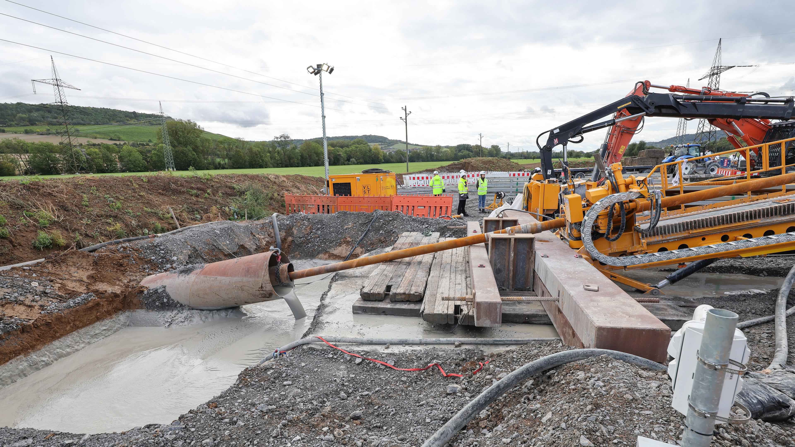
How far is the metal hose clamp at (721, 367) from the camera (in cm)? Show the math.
Edge pixels: (697, 360), (745, 369)
Actual size ≈ 15.2 cm
Size in pixels = √((745 - 697)² + (369 - 360)²) = 49 px
Focal length ≈ 380 px
Depth = focal length · actual size / size in pixels = 380 · 15.2 / 49 = 117.9 cm
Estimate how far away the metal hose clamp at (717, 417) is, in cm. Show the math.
Edge pixels: (691, 409), (749, 410)
Actual size ≈ 18.9 cm
Size in pixels = √((749 - 691)² + (410 - 409)²) = 58 px
Depth = focal length · actual size / size in pixels = 380 · 18.9 / 58 = 123.8 cm
